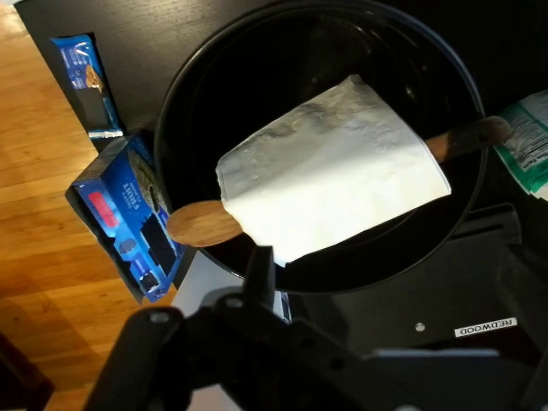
A straight line from the napkin at <333, 174> to the wooden spoon at <204, 224> would be 12.6cm long.
The blue box at <125, 220> lies at roughly 56.5cm from the camera.
The distance from the camera to the wooden spoon at <204, 224> is 37.5cm.
The extra depth of the point at <46, 327> over the napkin at <333, 174> is 180.4cm.
distance from the black bin at <215, 100> to the blue box at <125, 220> is roughly 23.3cm
Measured point to point, the point at <303, 55> and the point at <42, 101> are 119.7cm apart.
The direct distance between the point at <532, 48> and the point at <436, 162> works out to 37.1cm.
The estimated depth of the black bin at <215, 100> from the camera is 42.1cm.
